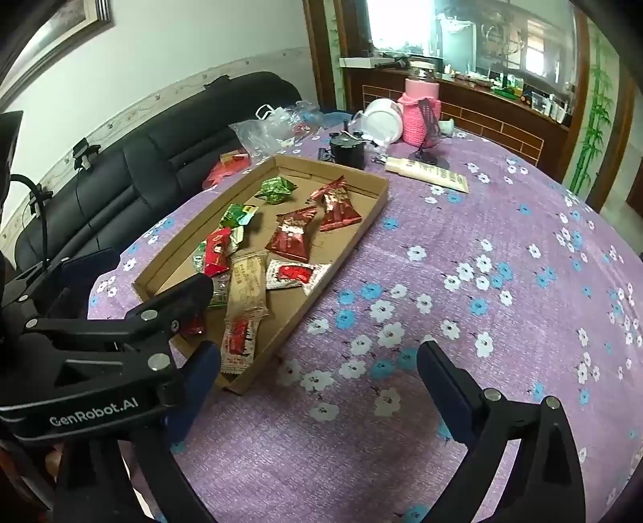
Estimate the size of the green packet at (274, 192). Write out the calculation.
Real size: about 4.1 cm
Edges: (269, 203), (283, 177)
Size in the image = sqrt((283 - 269)^2 + (203 - 177)^2) = 30 px
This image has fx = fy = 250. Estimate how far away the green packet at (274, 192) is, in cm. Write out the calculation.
Depth = focal length * real size / size in the image = 250 * 4.1 / 30 = 34.2 cm
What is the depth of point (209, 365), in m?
0.094
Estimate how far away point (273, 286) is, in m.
0.245
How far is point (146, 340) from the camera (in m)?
0.071
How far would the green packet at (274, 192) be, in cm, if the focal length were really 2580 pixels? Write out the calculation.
Depth = focal length * real size / size in the image = 2580 * 4.1 / 30 = 352.6 cm
